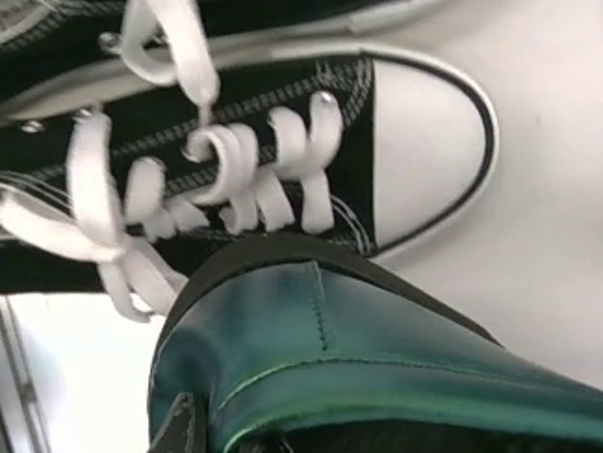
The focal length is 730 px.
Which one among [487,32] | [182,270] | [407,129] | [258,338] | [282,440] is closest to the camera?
[282,440]

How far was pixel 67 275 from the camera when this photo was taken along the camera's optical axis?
24.6cm

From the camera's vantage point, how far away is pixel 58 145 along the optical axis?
22.3cm

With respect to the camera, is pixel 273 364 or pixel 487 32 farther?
pixel 487 32

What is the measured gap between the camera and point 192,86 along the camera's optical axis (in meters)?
0.216

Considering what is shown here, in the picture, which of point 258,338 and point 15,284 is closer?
point 258,338

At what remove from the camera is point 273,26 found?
0.261 metres

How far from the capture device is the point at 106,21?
220 millimetres

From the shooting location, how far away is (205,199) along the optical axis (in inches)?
8.90

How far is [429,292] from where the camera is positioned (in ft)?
1.062

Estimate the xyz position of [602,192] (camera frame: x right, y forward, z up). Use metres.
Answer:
(0.129, 0.328, 0.014)

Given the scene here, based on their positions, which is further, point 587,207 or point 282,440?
point 587,207

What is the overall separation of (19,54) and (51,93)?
3.6cm

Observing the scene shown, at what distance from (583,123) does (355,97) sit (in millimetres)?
116

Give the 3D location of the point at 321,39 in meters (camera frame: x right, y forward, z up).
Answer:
(0.007, 0.277, 0.067)

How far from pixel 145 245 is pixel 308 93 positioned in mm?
81

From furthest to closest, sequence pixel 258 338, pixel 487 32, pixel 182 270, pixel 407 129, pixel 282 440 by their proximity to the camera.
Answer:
1. pixel 487 32
2. pixel 407 129
3. pixel 182 270
4. pixel 258 338
5. pixel 282 440

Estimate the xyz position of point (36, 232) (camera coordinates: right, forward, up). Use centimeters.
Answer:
(-7.8, 21.0, -0.2)

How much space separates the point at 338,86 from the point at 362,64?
0.014m

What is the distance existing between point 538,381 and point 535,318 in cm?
21.5

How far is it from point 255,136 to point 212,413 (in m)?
0.126

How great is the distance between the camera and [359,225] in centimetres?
27.5

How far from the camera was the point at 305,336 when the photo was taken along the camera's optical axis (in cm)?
13.3
